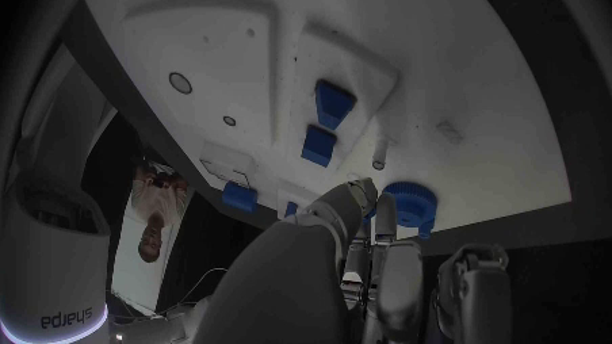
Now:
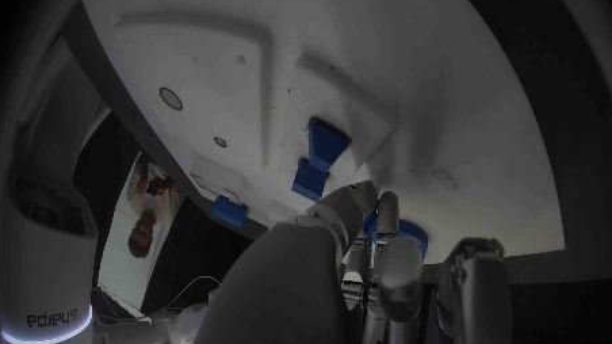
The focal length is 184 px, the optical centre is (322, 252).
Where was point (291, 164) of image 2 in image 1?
[299, 133]
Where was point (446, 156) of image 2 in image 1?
[447, 107]
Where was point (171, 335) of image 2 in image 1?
[186, 328]
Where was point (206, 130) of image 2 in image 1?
[215, 111]
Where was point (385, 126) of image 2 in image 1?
[387, 81]
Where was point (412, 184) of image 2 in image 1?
[418, 141]
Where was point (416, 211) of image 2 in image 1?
[421, 171]
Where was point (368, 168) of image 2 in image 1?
[375, 129]
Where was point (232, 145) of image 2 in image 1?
[241, 123]
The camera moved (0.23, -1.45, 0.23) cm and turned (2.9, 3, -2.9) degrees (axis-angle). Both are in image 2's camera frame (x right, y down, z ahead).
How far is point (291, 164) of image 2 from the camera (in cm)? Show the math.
Same point in image 1: (299, 133)
Lens distortion: too large to triangulate
Depth ≈ 12.6 cm
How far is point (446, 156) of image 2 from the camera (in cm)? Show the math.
Same point in image 1: (447, 107)
Lens distortion: too large to triangulate
Depth ≈ 7.3 cm
